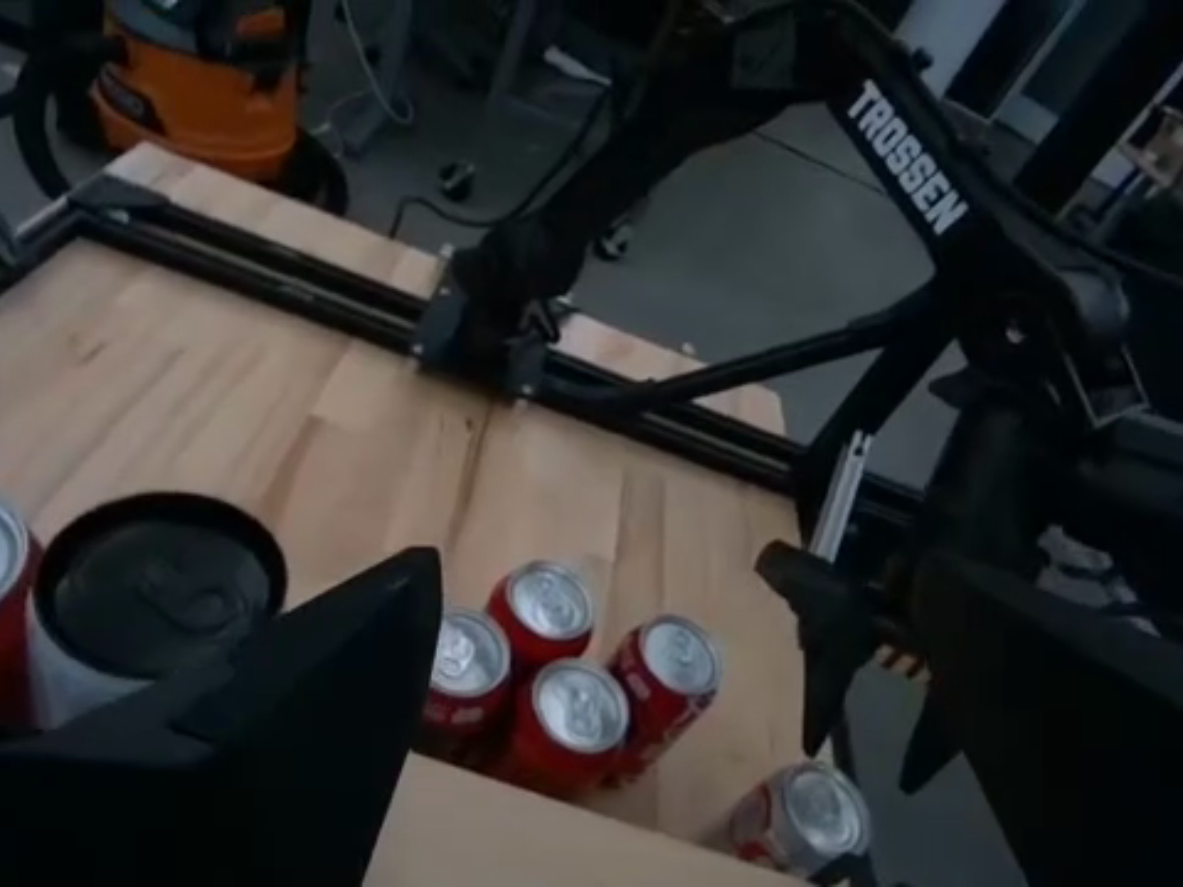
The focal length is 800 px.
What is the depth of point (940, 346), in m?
0.706
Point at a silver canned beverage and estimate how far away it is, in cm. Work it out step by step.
Pixel: (797, 834)
Edges: (743, 798), (867, 839)
Apparent span = sqrt((867 - 743)^2 + (839 - 798)^2) = 131 px
Actual span ≈ 7.0 cm
Distance = focal length * actual span / apparent span = 800 * 7.0 / 131 = 42.7 cm
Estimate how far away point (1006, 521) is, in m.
0.385
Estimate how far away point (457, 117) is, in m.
3.210
